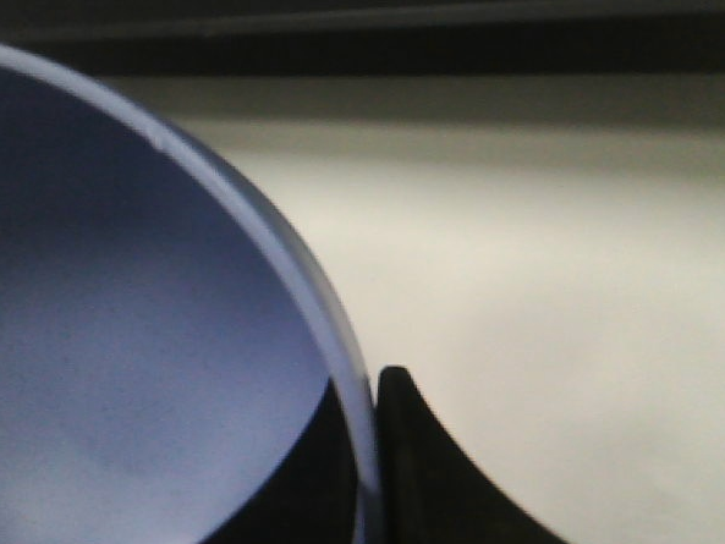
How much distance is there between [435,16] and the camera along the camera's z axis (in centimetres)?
25.6

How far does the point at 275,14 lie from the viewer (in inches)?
11.63

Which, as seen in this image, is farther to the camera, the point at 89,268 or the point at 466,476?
the point at 89,268

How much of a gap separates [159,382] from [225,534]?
0.285 feet

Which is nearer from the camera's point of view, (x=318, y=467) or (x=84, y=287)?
(x=318, y=467)

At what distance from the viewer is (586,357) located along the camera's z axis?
0.335 m

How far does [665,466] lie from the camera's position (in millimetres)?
334

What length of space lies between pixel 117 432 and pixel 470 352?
248 millimetres

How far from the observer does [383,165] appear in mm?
351

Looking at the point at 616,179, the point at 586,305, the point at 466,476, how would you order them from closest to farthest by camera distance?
the point at 466,476
the point at 616,179
the point at 586,305

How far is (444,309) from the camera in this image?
0.362 m

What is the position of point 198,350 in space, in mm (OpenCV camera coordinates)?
(-39, 18, 143)

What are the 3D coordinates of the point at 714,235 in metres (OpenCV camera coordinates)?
(0.172, -0.018, 0.291)

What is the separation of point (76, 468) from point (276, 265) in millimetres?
93

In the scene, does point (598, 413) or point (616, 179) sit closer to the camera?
point (616, 179)

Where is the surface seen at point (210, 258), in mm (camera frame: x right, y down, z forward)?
(-34, -3, 134)

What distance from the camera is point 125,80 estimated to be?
0.412m

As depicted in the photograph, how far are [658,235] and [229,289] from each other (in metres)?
0.245

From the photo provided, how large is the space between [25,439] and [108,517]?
2.8cm

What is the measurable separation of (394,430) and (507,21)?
0.667 feet

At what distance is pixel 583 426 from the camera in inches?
13.67

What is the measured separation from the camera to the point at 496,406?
0.366 m

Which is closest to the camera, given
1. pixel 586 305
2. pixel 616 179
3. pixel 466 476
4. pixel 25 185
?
pixel 466 476
